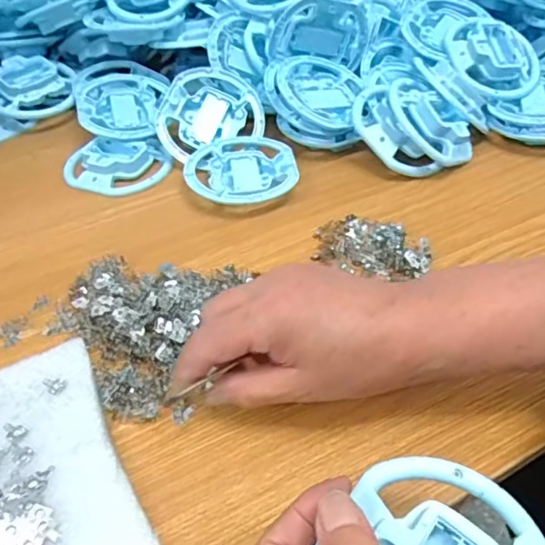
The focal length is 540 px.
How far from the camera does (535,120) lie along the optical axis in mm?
532

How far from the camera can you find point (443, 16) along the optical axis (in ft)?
1.993

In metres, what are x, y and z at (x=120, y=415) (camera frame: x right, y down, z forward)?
(-0.093, 0.088, 0.331)

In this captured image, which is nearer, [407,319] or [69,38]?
[407,319]

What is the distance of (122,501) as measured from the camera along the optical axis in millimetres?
289

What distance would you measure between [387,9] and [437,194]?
0.252 metres

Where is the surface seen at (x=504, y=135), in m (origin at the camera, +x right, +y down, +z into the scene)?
(0.239, -0.141, 0.556)

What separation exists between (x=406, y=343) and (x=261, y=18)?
1.465 ft

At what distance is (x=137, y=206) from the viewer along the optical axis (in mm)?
494

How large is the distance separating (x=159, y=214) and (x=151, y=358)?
0.170 m

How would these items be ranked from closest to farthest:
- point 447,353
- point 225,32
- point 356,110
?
point 447,353 → point 356,110 → point 225,32

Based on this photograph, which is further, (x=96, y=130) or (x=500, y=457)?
(x=96, y=130)

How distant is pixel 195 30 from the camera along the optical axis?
596 millimetres

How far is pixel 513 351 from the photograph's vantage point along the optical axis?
27.3 centimetres

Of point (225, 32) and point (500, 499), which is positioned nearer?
point (500, 499)

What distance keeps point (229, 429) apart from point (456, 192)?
314 mm

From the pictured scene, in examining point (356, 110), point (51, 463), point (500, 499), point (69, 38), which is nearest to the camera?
point (500, 499)

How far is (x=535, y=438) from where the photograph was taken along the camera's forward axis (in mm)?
316

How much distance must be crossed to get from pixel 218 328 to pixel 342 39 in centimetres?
41.3

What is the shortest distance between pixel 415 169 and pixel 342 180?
6.9 centimetres

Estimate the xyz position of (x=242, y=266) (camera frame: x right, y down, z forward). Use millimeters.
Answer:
(-24, -5, 434)

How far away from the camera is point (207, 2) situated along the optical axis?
0.633 m

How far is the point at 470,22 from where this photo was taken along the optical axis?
0.589 meters
